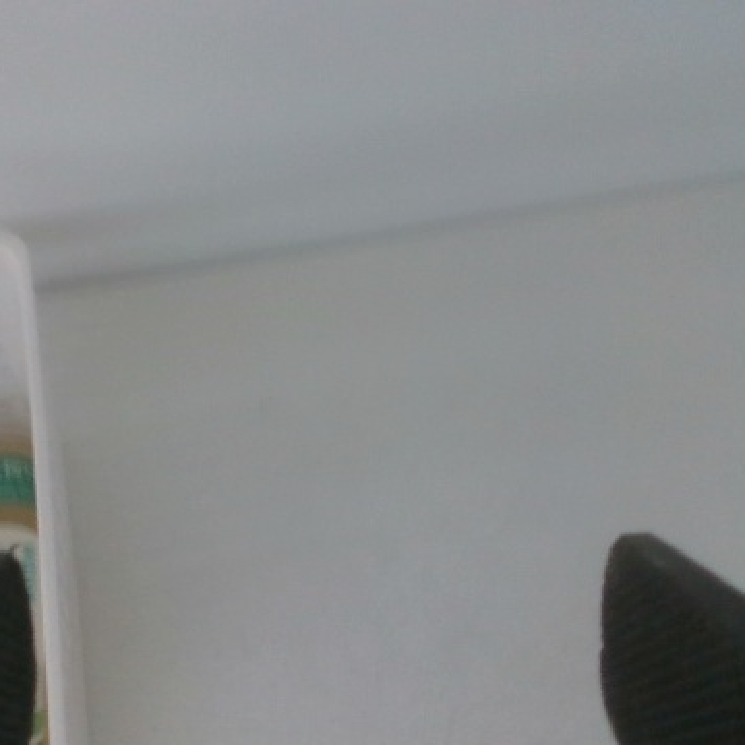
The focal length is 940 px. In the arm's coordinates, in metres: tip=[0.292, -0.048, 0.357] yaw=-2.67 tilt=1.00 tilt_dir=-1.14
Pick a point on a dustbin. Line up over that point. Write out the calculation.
Dustbin: at (7, 272)
Going straight down, the gripper lands: below the picture
Offset right in the picture ~ -0.126 m
Offset up in the picture ~ 0.264 m
Picture right, in the arm's axes = (cos(yaw), sin(yaw)) = (cos(-2.67), sin(-2.67)) = (-0.891, -0.454)
Picture up, in the arm's axes = (-sin(yaw), cos(yaw)) = (0.454, -0.891)
Move = offset right * picture right + offset up * picture up = -0.126 * (-0.891, -0.454) + 0.264 * (0.454, -0.891) = (0.232, -0.178) m
New position = tip + move = (0.292, -0.048) + (0.232, -0.178) = (0.524, -0.226) m
Distance to move = sqrt(0.232**2 + (-0.178)**2) = 0.292 m
Lined up before moving (within 0.02 m)? 0.292 >= 0.02, so no
